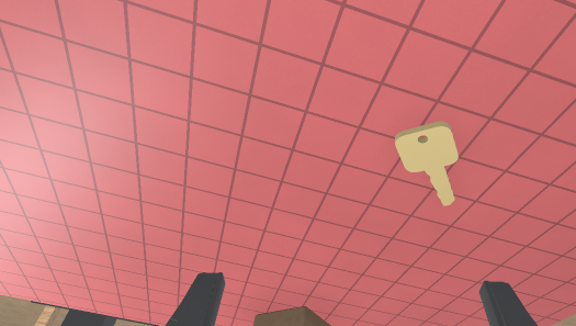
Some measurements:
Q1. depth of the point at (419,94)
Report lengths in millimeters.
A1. 137 mm

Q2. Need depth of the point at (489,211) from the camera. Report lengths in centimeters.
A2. 17.6 cm

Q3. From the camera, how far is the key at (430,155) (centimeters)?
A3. 15.3 cm

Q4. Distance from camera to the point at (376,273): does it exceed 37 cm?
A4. no

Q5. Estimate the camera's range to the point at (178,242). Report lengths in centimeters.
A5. 23.7 cm

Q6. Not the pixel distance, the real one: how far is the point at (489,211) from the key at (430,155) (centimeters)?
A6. 5.2 cm

